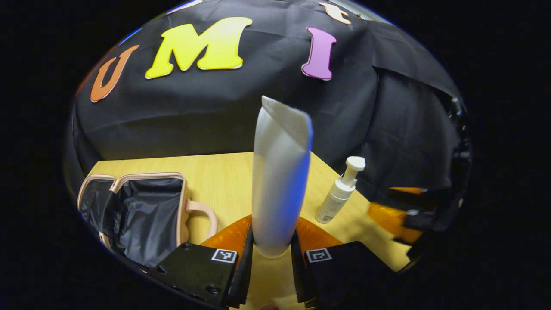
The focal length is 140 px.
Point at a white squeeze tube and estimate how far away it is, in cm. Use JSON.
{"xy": [279, 172], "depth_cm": 7.2}
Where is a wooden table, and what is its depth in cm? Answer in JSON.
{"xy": [224, 176], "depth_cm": 37.8}
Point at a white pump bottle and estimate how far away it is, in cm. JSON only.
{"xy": [338, 198], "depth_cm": 21.4}
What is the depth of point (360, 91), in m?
0.493
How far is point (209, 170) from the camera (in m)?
0.393
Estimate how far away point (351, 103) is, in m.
0.520
